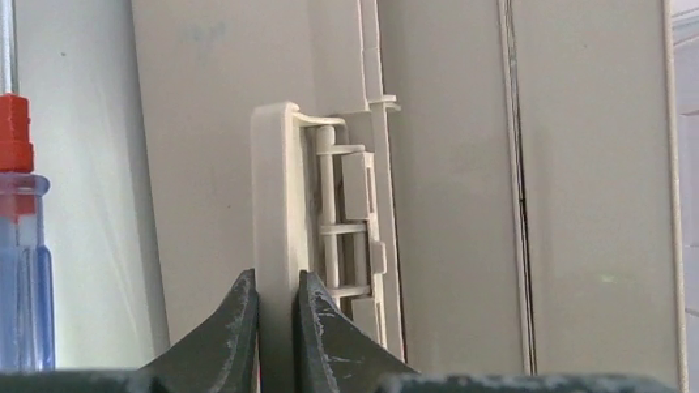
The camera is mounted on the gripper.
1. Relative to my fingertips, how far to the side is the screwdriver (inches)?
left 3.2in
